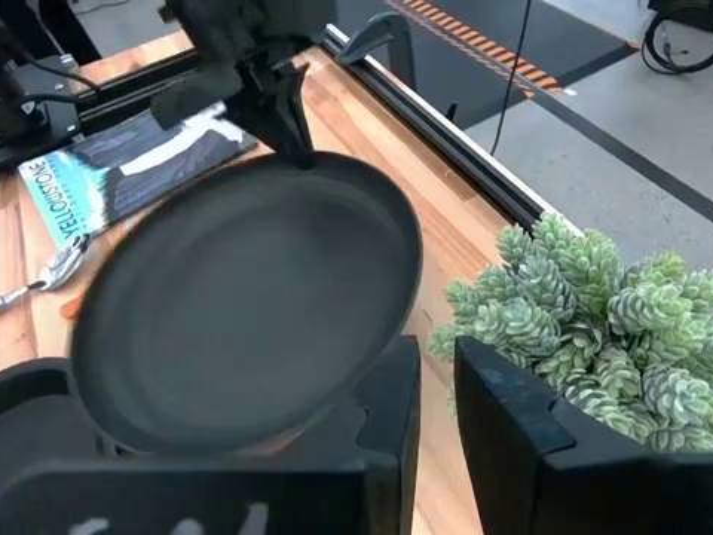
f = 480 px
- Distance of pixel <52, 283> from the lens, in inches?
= 17.4
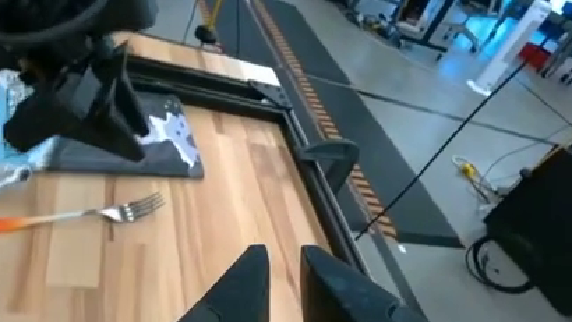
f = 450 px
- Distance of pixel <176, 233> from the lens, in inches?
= 17.4
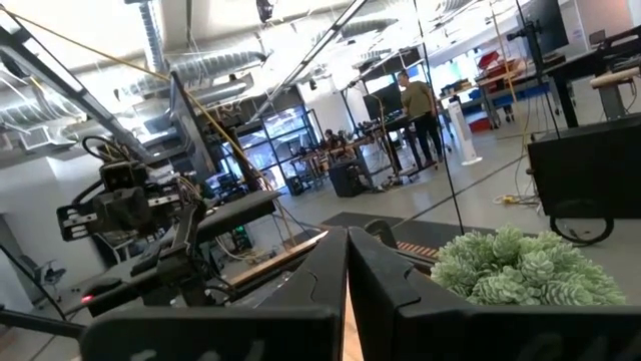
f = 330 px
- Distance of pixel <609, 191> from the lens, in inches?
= 74.1
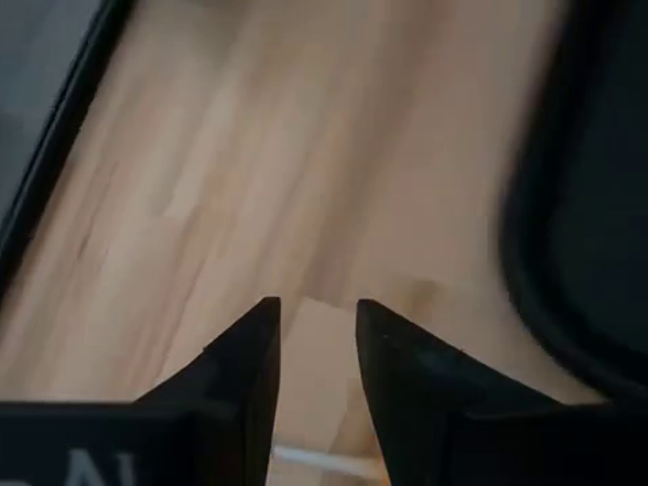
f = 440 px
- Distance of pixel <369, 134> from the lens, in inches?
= 9.6
